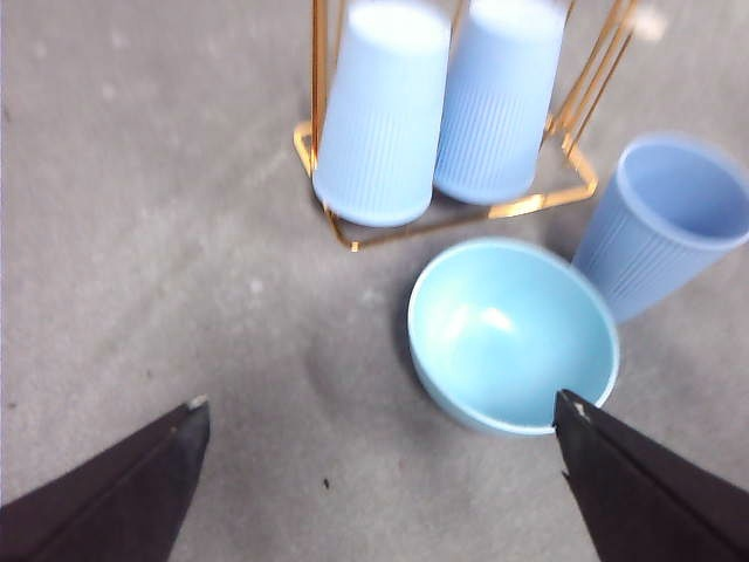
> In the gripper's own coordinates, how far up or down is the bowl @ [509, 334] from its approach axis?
You'd move 82 mm down.
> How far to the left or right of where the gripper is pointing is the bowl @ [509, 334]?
I'd say 81 mm right.
